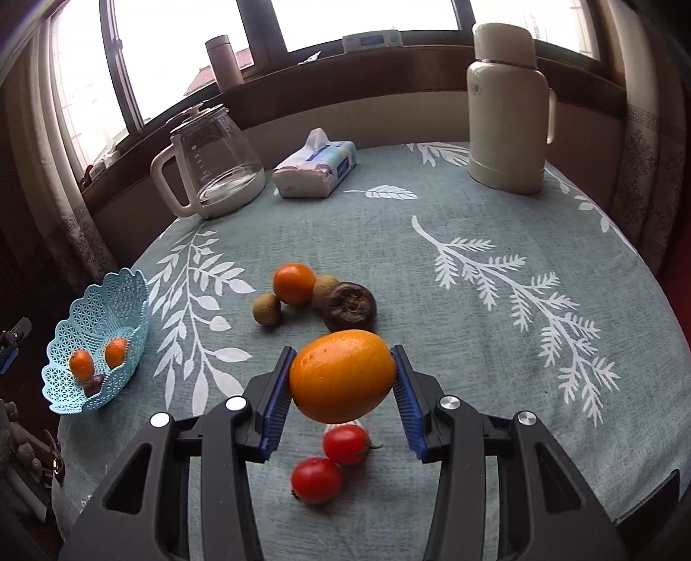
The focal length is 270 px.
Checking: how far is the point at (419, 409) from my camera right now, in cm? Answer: About 7.3 centimetres from the camera.
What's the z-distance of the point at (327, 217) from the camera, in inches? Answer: Estimated at 12.7 inches.
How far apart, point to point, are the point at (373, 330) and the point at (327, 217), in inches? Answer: approx 6.8 inches
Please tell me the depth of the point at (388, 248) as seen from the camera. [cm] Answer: Estimated at 26.6 centimetres.
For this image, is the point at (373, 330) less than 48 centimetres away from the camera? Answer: Yes.
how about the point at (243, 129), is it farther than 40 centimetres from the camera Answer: Yes.
